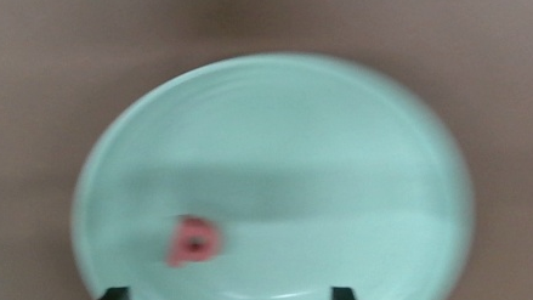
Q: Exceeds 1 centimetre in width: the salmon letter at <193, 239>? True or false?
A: True.
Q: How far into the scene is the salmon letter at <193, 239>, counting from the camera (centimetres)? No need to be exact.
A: Maybe 26 centimetres.
